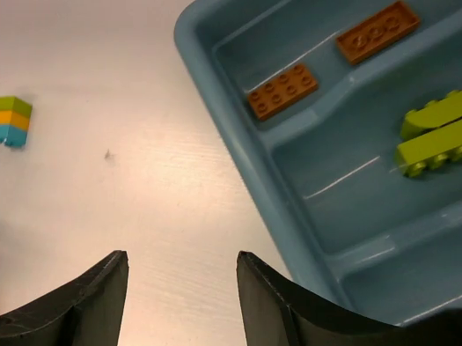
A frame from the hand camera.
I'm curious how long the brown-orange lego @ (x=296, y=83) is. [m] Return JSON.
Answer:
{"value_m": 0.063}
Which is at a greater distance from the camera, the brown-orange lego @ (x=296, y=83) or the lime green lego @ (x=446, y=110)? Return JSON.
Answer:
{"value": "brown-orange lego"}
